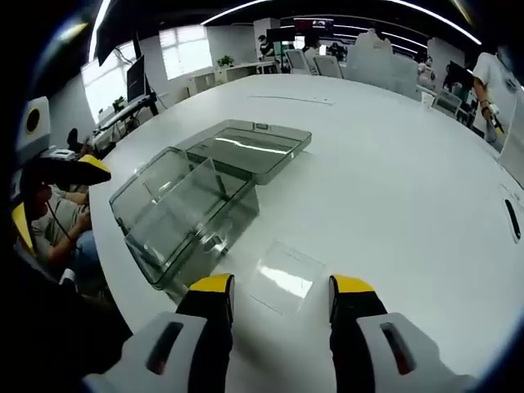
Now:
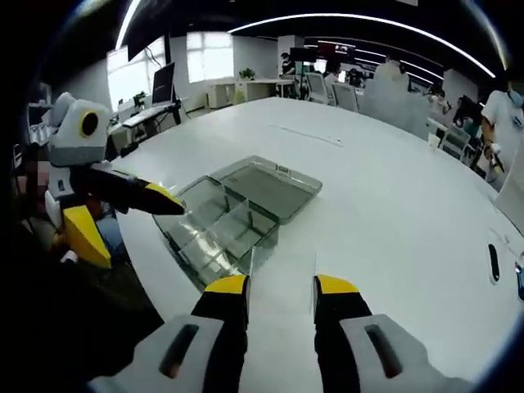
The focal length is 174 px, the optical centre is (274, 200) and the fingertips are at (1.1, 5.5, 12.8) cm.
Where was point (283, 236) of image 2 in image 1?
[264, 201]
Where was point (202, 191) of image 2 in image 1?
[166, 164]
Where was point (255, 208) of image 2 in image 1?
[227, 170]
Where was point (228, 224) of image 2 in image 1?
[192, 195]
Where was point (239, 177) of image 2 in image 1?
[210, 143]
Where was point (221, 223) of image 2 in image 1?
[177, 191]
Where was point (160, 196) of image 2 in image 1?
[91, 166]
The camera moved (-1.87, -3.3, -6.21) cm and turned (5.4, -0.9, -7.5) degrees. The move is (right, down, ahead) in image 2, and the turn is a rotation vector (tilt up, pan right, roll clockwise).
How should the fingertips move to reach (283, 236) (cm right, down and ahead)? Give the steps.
Same point in image 1: (264, 201)
Lens distortion: small
With the camera's turn undone = (264, 201) rotated by (-5.4, 0.9, 7.5) degrees = (266, 216)
Parallax in y = 216 - 236 = -20 px
Pixels from centre = 216 - 200 = 16 px
Depth = (focal length * move down - pixels from centre * move ahead) / parallax = (174 * (-3.3) - 16 * (-6.21)) / (-20) = (-574.2 - (-99.36)) / (-20) = -474.84 / (-20) = 23.7 cm
Right of the camera = (x - centre x) * depth / focal length = (283 - 274) * 23.7 / 174 = 1.2 cm
Down from the camera = (y - centre y) * depth / focal length = (236 - 200) * 23.7 / 174 = 4.9 cm
Offset = (right, down, depth) - fingertips = (1.2, 4.9, 23.7) - (1.1, 5.5, 12.8) = (0.1, -0.6, 10.9) cm
Between the fingers? no
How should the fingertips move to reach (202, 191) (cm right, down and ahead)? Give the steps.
Same point in image 1: (166, 164)
Lens distortion: too large to triangulate
Depth ~ 28.5 cm
Right of the camera ~ -12.6 cm
Down from the camera ~ -1.4 cm
Offset = (right, down, depth) - fingertips = (-12.6, -1.4, 28.5) - (1.1, 5.5, 12.8) = (-13.7, -6.9, 15.7) cm
Between the fingers? no
